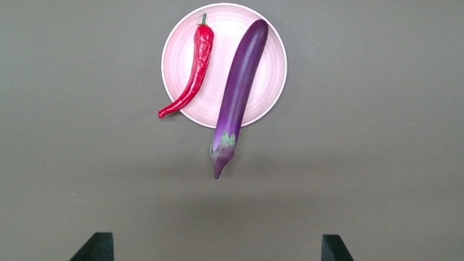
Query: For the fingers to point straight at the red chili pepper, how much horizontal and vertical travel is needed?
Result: Move the gripper 1.8 inches left and 5.6 inches up.
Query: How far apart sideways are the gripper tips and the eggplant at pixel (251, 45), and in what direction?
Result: Should be 1.0 inches right.
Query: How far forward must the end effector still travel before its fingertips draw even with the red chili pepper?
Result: 15.8 inches in the pointing direction.
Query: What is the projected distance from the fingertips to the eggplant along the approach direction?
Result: Roughly 15.1 inches ahead of the tips.
